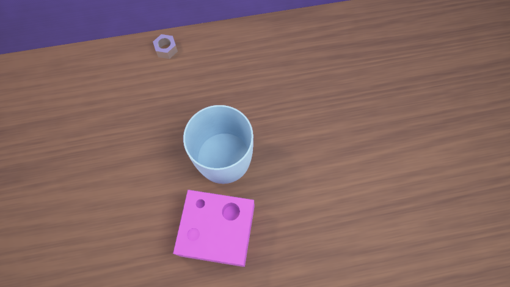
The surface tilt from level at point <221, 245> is 0 degrees.
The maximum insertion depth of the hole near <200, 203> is 0.014 metres.
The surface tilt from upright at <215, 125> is 5 degrees.
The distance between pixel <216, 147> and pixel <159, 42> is 0.199 metres.
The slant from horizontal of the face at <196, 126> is 88 degrees.
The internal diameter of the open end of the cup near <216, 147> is 0.081 metres.
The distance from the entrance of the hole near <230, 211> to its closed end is 0.019 metres.
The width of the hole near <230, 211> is 0.022 metres.
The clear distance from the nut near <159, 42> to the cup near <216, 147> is 0.150 metres.
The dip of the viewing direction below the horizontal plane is 69 degrees.
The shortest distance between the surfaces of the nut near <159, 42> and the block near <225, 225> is 0.229 metres.
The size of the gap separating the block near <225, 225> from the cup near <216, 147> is 0.020 metres.
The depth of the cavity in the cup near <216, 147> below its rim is 0.078 metres.
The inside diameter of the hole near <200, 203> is 0.012 metres.
